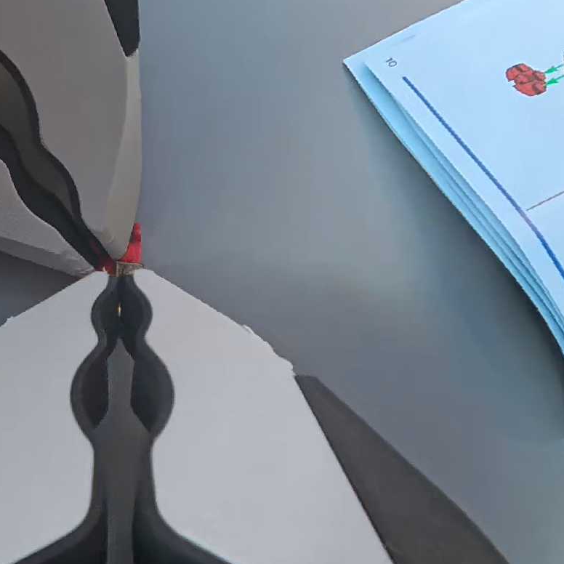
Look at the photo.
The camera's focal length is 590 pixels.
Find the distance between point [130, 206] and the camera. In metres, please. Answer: About 0.145 metres.
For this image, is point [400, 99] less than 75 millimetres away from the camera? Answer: Nope.
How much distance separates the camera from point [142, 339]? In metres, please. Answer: About 0.099 metres.
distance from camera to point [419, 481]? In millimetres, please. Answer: About 84 millimetres.
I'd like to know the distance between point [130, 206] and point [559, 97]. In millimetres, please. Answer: About 124 millimetres.
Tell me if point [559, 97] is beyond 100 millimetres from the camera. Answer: Yep.
